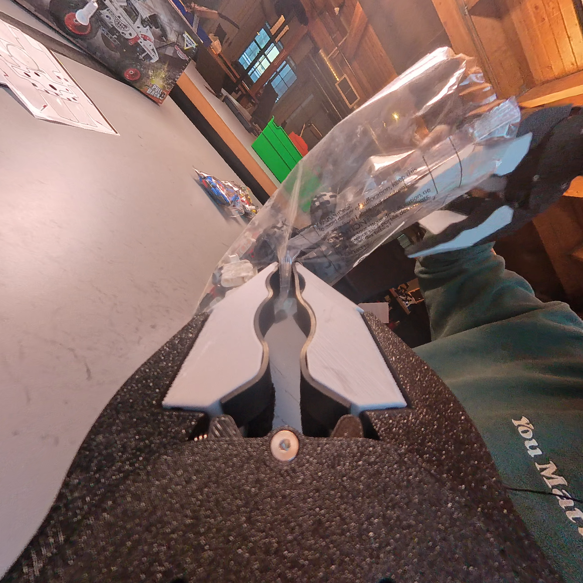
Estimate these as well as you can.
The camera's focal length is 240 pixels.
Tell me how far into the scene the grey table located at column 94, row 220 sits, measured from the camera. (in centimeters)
approximately 20.8 centimeters
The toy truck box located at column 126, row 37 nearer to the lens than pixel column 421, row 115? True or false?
false
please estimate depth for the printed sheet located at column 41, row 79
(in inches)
approximately 10.0 inches
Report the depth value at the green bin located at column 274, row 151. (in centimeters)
approximately 74.3 centimeters
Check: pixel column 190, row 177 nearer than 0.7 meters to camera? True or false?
true
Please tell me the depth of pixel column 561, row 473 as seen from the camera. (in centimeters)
approximately 21.0 centimeters
